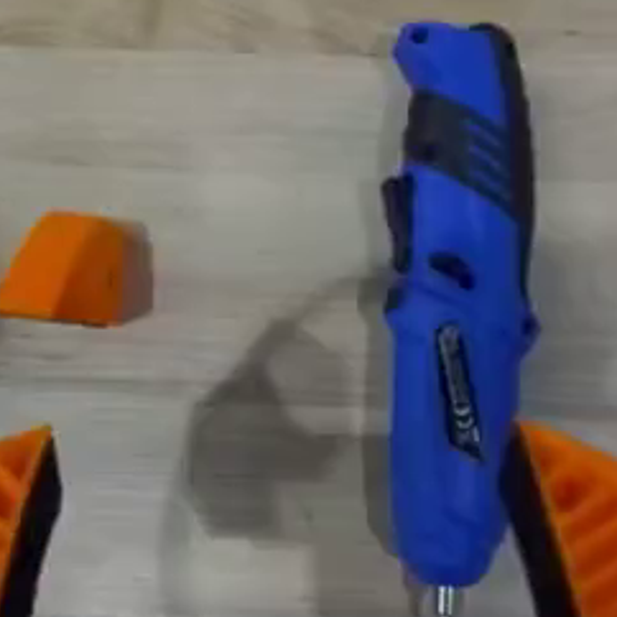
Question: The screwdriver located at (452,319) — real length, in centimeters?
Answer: Approx. 20cm

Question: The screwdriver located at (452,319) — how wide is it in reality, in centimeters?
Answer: Approx. 5cm

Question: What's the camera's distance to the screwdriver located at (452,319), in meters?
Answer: Approx. 0.33m

